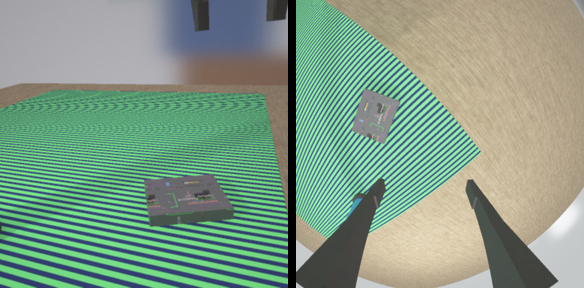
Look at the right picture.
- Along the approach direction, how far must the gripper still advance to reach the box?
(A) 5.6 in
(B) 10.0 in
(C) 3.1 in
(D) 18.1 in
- (B)
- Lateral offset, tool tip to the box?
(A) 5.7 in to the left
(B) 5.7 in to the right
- (A)
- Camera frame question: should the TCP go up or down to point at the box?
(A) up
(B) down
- (A)
